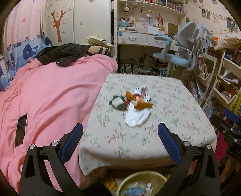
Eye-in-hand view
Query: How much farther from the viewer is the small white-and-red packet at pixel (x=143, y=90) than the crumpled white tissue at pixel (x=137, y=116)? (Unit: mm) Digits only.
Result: 103
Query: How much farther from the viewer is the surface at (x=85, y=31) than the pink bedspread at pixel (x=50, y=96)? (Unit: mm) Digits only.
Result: 753
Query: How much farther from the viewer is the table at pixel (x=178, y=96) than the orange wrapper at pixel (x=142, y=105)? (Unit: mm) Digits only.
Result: 96
